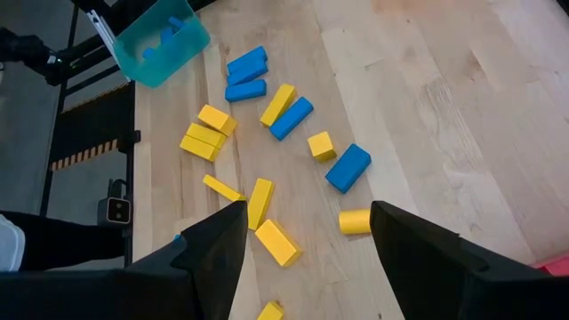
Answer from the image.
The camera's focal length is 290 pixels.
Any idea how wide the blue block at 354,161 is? 3.4 cm.
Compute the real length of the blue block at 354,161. 6.0 cm.
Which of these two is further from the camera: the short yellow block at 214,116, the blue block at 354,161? The short yellow block.
